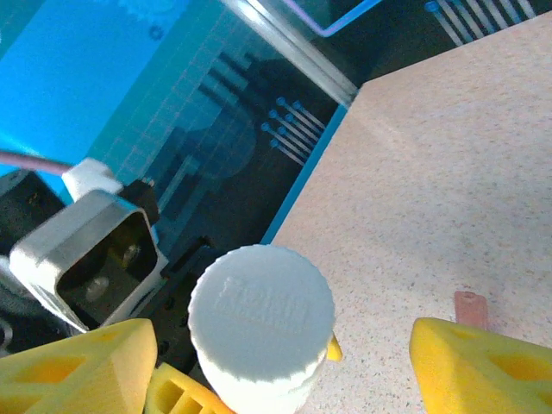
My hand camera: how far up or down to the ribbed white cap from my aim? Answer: 0.2 in up
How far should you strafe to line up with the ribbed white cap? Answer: 0.2 in left
